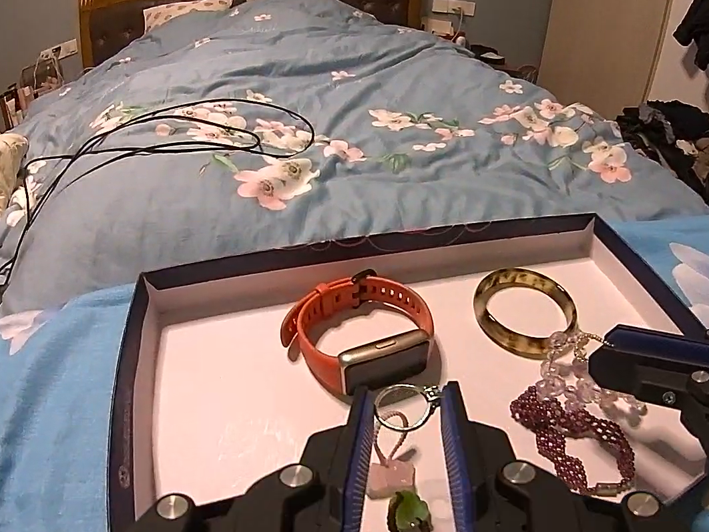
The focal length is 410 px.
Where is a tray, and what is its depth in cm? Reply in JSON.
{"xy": [215, 406], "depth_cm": 17.1}
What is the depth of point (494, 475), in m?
0.077
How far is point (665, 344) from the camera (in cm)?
13.8
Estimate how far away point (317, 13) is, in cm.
140.8
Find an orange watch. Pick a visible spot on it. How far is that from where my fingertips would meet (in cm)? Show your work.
Where the fingertips would meet: pixel (403, 398), depth ≈ 13.1 cm
Orange watch: pixel (389, 360), depth ≈ 17.8 cm
Forward = object depth − fingertip depth = 17.8 − 13.1 = 4.7 cm
Right of the fingertips ≈ -0.6 cm
Down from the fingertips ≈ -0.4 cm
Distance = √(forward² + right² + down²) = √(4.7² + (-0.6)² + (-0.4)²) = 4.8 cm
